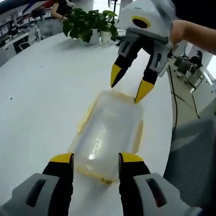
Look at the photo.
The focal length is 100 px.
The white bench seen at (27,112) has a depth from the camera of 8.6 inches.
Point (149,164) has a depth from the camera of 7.9 inches.
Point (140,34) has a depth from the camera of 5.3 inches.
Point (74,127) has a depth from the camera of 8.9 inches.
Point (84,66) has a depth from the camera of 14.8 inches.
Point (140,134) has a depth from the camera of 9.7 inches.
